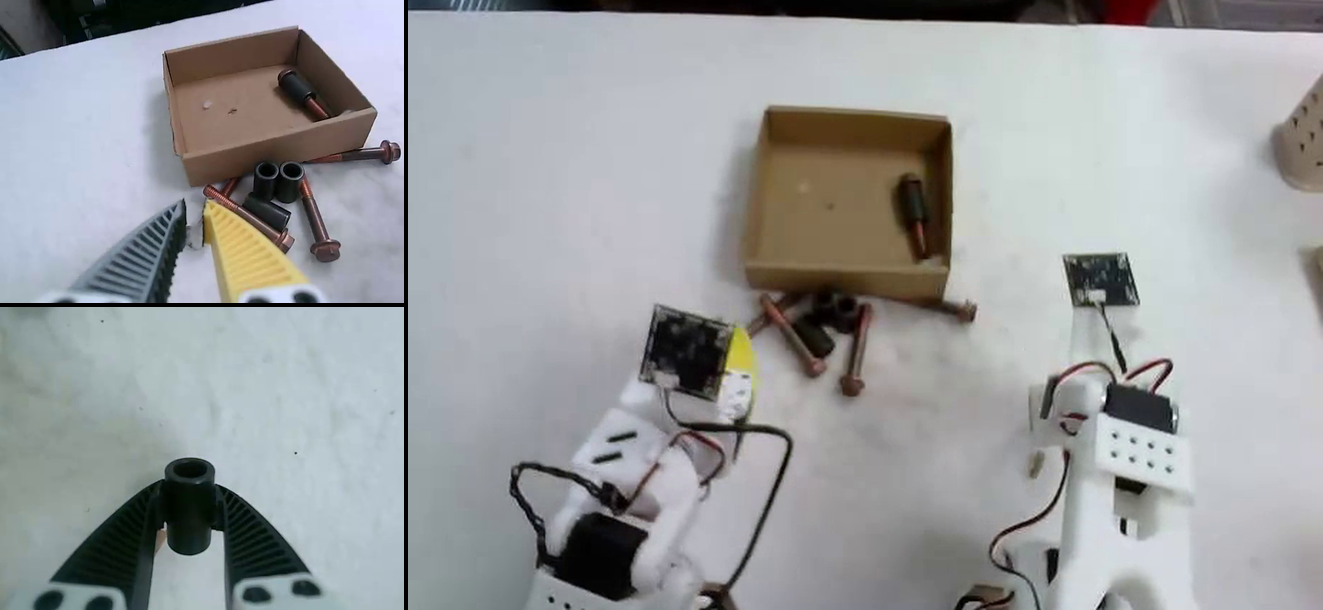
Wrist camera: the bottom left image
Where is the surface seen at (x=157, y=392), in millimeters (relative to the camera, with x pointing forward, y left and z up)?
(146, 21, 32)

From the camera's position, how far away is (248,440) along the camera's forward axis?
150 millimetres

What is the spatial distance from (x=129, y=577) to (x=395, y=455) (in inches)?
5.56

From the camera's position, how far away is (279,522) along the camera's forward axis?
6.16 inches

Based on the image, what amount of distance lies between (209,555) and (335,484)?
0.246 feet

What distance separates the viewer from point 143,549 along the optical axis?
0.318ft

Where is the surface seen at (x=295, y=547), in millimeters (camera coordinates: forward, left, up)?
(158, -49, -47)

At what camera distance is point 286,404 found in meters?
0.148

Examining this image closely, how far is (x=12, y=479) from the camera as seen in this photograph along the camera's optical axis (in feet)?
0.494

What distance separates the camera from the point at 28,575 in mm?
157

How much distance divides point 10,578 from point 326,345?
0.645ft

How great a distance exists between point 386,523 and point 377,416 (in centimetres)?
5.7

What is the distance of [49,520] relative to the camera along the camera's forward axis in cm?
15.4

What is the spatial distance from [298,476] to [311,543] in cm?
3.7

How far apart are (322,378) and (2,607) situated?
7.94 inches

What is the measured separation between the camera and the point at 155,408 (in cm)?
14.7

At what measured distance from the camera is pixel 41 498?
15.2cm

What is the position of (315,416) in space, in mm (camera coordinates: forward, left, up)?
(149, -56, 21)
